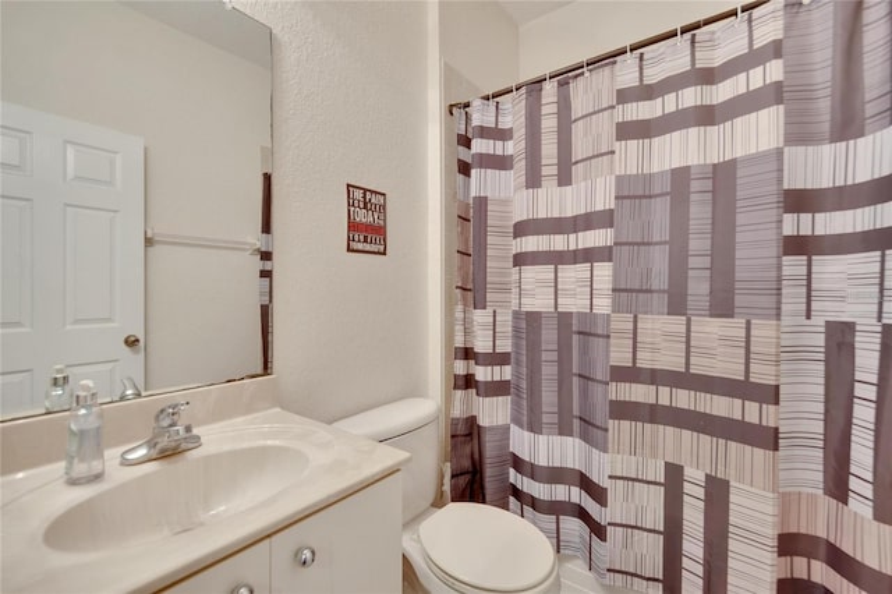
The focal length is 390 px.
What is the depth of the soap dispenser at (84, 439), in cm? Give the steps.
Opposite edges: (84, 379), (84, 484)
Actual size ≈ 18.9 cm
Apparent size = 484 - 379 = 105 px
Distance from the camera = focal length · actual size / apparent size = 390 · 18.9 / 105 = 70.2 cm
